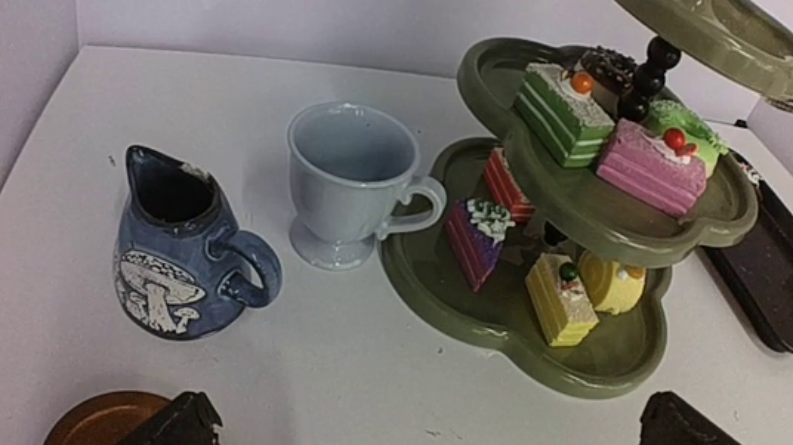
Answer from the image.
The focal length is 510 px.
So in this frame, is the gripper off to the right or the left of the pink cake seen at (641, 166)?
[a] left
[b] right
Answer:
a
in the photo, which way should the gripper shift sideways to get out of the way of the white cup seen at (354, 155)?
[a] right
[b] left
Answer:
a
Would a 40 cm advance of the gripper leave its fingertips short of the spot where they're even with the white cup seen at (354, 155)?
[a] Yes
[b] No
Answer:
b
